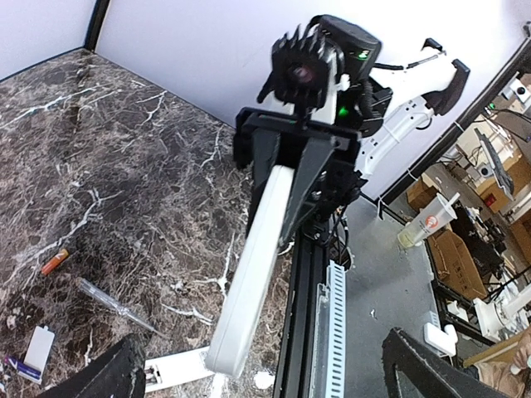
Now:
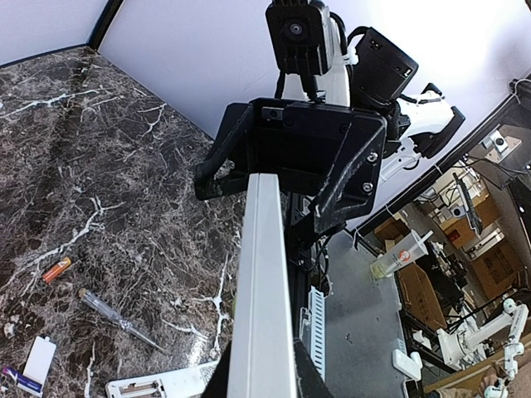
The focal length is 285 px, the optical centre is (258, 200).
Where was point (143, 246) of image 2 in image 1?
[142, 232]
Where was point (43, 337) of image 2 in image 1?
[42, 326]
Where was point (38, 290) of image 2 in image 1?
[38, 283]
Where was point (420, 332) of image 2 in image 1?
[454, 302]
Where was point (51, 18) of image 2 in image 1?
[40, 28]
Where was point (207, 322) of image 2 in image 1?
[210, 304]
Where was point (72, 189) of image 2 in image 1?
[70, 184]
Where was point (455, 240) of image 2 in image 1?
[491, 204]
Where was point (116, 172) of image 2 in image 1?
[114, 163]
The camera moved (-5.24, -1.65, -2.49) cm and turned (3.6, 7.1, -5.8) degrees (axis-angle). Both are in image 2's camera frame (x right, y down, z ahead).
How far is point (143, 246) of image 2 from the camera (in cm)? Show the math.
In image 1: (142, 232)
Lens distortion: too large to triangulate
Depth ≈ 38.2 cm
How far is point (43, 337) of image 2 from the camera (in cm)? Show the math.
In image 1: (42, 326)
Lens distortion: too large to triangulate
Depth ≈ 21.5 cm
